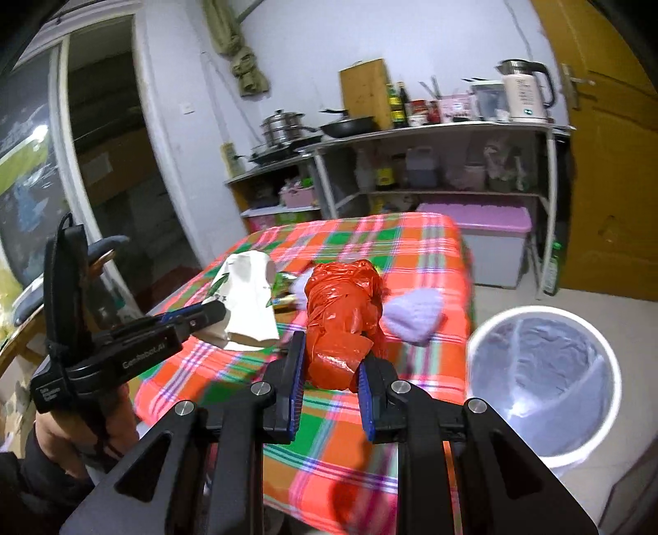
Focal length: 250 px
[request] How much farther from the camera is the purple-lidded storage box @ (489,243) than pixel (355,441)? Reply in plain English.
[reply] By about 696 mm.
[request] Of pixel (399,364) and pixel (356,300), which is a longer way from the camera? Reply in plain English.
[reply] Pixel (399,364).
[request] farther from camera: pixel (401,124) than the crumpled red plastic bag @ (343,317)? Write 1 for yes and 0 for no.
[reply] 1
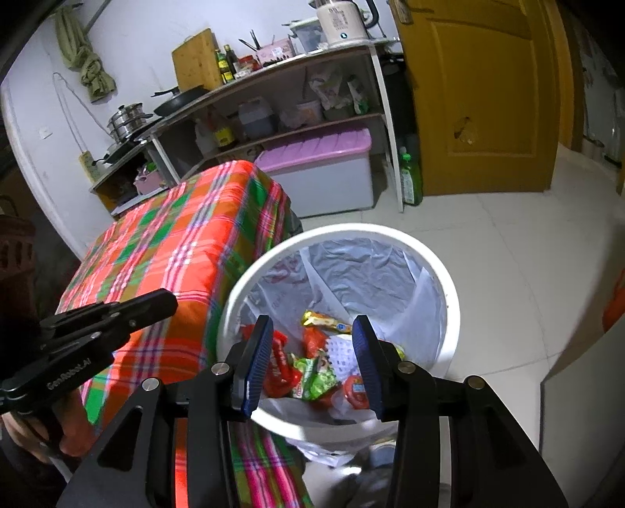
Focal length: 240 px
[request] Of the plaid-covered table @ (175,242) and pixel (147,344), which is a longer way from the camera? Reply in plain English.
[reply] The plaid-covered table @ (175,242).
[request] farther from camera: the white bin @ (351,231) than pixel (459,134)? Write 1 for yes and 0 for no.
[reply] 0
